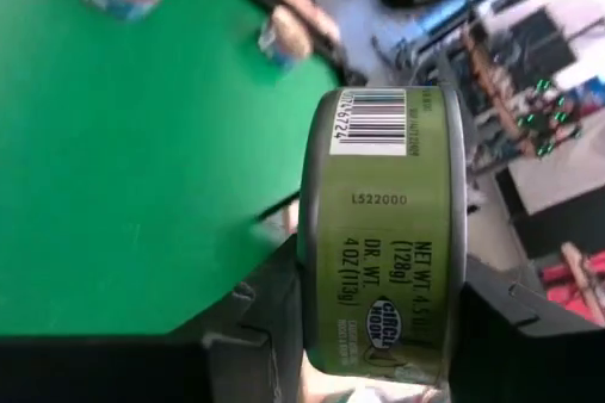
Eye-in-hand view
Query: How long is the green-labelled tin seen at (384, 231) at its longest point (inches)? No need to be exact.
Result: ~3 inches
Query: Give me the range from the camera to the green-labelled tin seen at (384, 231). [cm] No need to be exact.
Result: ~8 centimeters
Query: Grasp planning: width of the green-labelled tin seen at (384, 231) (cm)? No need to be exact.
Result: ~3 centimeters
